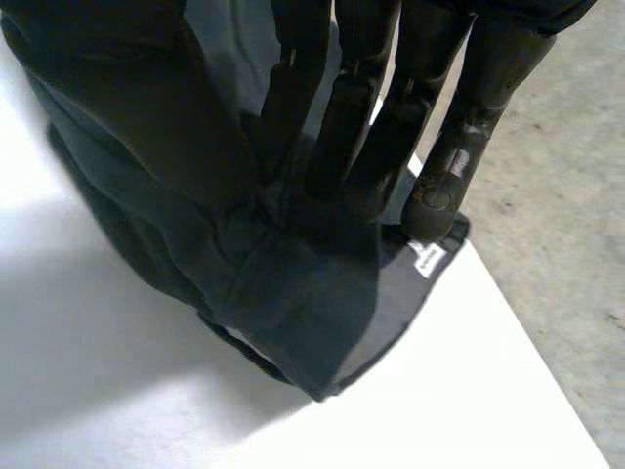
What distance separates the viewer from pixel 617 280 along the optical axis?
0.513 meters

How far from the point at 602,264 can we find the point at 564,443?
23.8 cm

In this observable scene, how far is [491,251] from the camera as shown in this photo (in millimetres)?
598

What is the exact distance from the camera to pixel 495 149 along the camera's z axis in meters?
0.586

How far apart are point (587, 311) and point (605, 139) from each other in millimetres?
236

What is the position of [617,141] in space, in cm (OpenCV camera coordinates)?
(40.8, -11.9, 50.3)

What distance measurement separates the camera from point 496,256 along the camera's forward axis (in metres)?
0.595

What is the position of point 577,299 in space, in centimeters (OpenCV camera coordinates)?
(38.0, 9.6, 53.9)

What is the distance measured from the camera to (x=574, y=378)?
54.7cm

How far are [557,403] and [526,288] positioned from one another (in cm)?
15.7

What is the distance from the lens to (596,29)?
0.508 meters

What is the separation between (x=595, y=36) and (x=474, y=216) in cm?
28.3

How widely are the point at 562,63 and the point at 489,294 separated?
33.7 centimetres

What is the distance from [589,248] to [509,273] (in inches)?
4.26

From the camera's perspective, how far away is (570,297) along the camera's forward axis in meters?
0.543

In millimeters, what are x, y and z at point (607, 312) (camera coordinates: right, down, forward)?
(409, 111, 521)

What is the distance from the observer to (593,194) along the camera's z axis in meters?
0.521

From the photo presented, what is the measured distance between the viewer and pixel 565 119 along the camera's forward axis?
53.3cm
